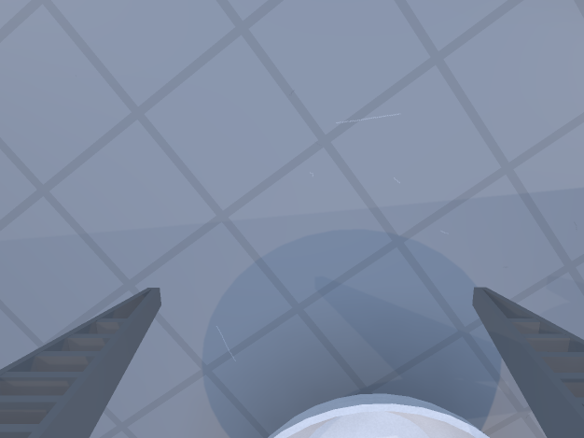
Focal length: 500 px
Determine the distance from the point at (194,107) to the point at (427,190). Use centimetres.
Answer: 9.0 cm
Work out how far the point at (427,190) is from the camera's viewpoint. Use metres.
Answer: 0.183 m
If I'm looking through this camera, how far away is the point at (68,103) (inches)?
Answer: 7.0 in
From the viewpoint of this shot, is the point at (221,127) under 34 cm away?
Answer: yes
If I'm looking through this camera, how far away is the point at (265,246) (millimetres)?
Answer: 192 mm
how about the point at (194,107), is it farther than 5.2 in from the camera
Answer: yes
